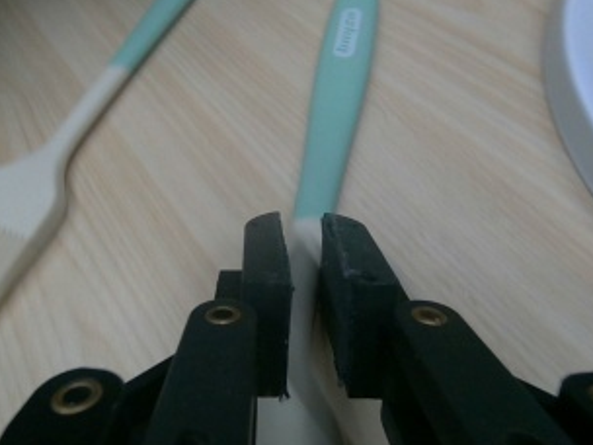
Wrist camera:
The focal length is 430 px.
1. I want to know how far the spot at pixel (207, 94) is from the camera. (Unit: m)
0.147 m, roughly.
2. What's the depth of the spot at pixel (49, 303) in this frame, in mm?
It's roughly 115 mm from the lens.
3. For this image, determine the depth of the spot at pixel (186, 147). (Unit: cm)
Roughly 13.8 cm.
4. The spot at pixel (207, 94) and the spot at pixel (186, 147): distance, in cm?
2.3 cm or so.
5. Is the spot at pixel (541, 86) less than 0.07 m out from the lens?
no
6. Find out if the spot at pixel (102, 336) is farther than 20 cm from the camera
no
